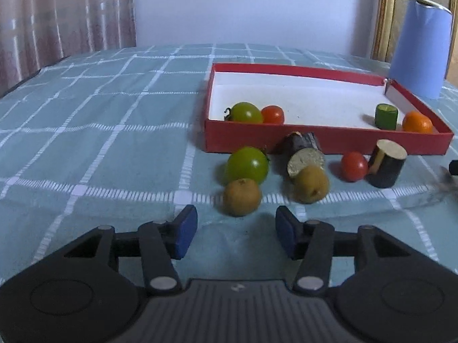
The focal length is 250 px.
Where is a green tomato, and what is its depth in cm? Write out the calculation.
Pixel: (246, 112)
Edge pixels: (230, 110), (262, 115)
Apparent size = sqrt((262 - 230)^2 + (115 - 110)^2) = 32 px
True size ≈ 3.1 cm
Distance from the camera = focal length * true size / apparent size = 250 * 3.1 / 32 = 24.2 cm
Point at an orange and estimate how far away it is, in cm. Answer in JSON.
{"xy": [417, 122], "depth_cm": 26.0}
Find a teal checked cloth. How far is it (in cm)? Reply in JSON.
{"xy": [76, 139], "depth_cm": 24.2}
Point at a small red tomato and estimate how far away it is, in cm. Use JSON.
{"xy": [273, 114], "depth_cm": 25.8}
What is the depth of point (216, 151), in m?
0.232
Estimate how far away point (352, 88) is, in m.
0.387
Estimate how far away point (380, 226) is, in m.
0.159
